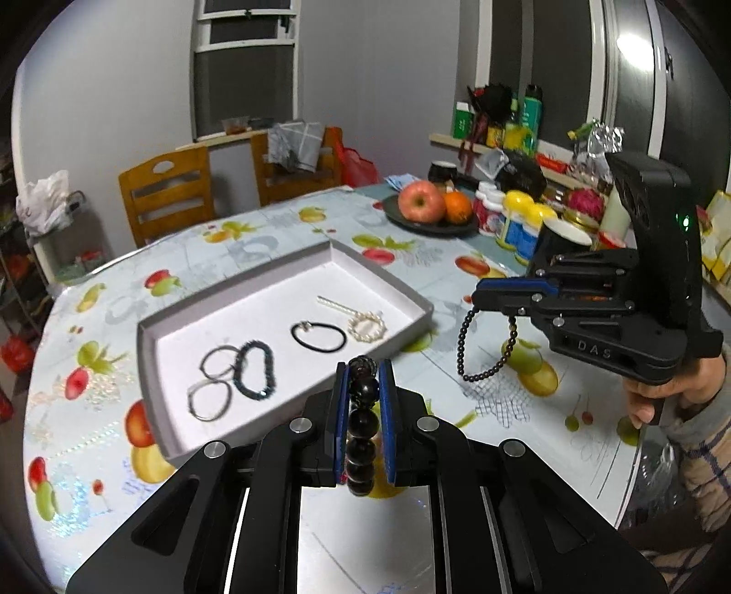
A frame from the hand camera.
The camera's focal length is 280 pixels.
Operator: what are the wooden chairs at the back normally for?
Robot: Sitting on
Operator: the depth at the spot at x=506, y=124? Use a full sentence.
Robot: The range from the camera to the spot at x=506, y=124 is 776 mm.
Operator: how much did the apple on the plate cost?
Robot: Can't tell from a photo
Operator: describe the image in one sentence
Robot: A black gripper in front holds a string of large dark beads over a fruit-print table with a shallow tray of bracelets, while a hand on the right holds another gripper with a smaller beaded bracelet.
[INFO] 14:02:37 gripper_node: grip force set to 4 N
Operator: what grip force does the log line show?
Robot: 4 N
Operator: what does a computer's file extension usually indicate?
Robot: The file's type or format
